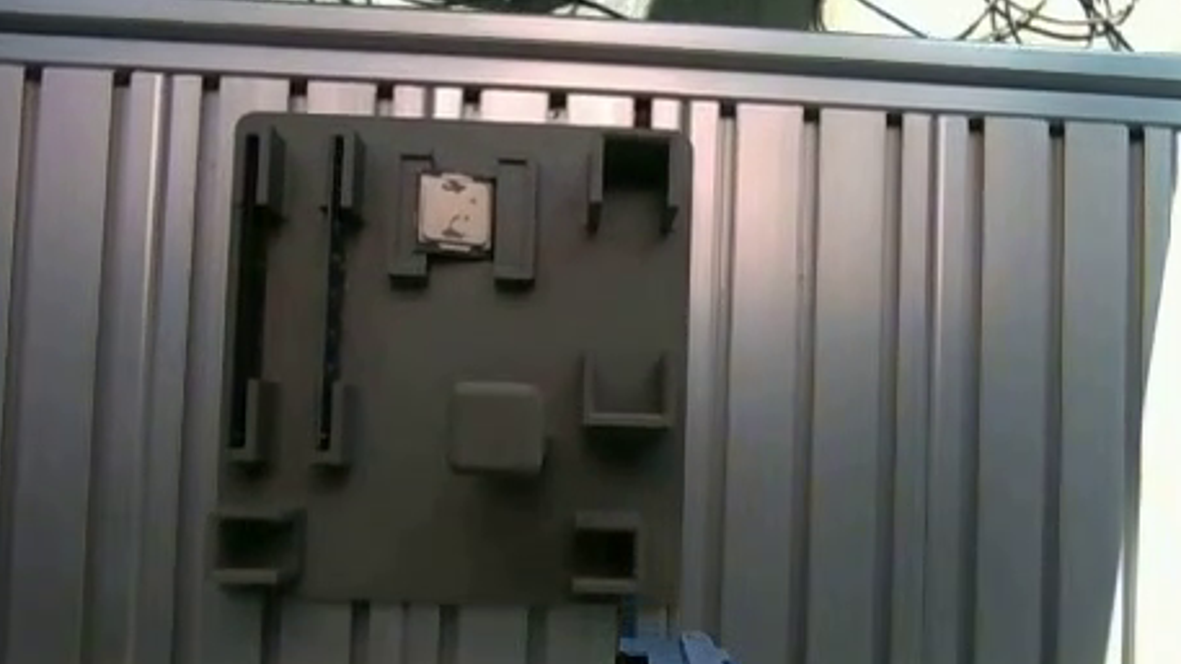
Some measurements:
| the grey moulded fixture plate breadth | 8 in. |
